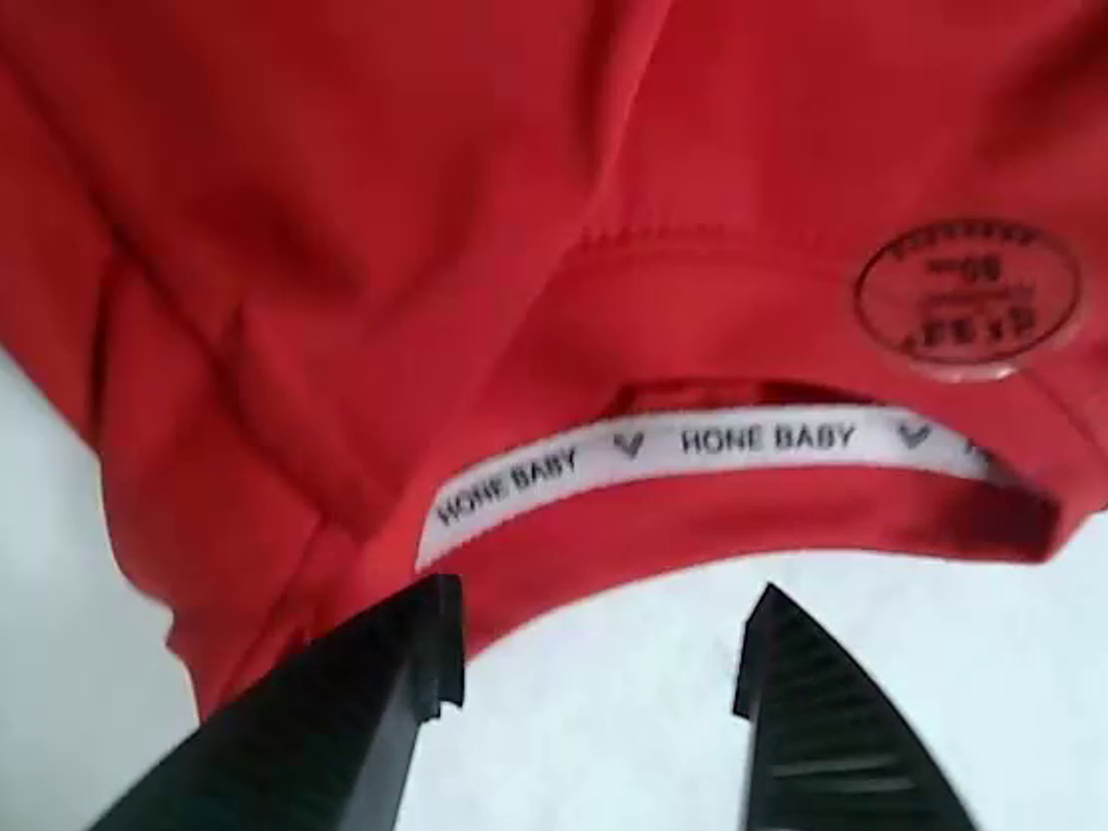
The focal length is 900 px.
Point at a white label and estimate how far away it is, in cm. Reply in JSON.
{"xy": [794, 437], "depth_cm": 15.7}
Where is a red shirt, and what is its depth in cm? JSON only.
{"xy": [319, 258], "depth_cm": 14.2}
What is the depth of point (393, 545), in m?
0.152
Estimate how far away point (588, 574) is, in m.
0.162
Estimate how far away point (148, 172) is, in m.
0.141
